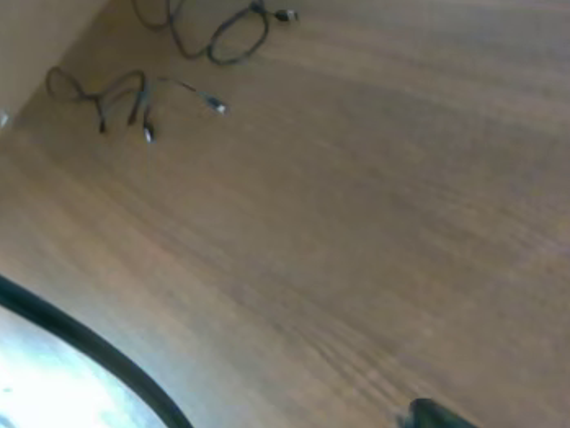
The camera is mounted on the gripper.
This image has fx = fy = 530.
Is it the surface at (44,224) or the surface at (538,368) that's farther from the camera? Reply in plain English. Looks like the surface at (44,224).
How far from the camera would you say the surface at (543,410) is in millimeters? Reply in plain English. I'd estimate 393 mm.
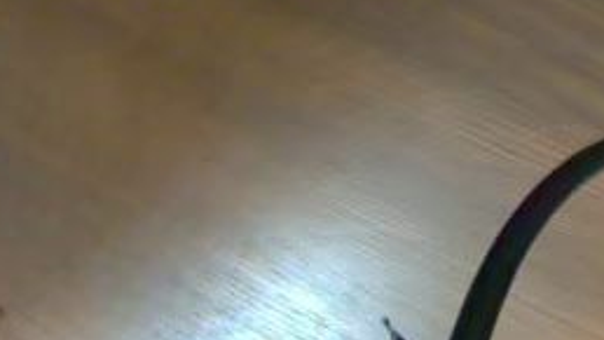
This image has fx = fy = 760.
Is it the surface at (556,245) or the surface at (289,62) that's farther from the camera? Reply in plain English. Looks like the surface at (289,62).
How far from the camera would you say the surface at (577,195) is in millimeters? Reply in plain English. I'd estimate 218 mm.
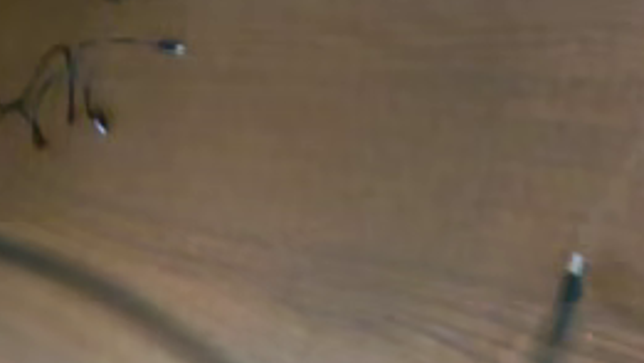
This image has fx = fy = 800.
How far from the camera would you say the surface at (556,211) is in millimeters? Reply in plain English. I'd estimate 457 mm.
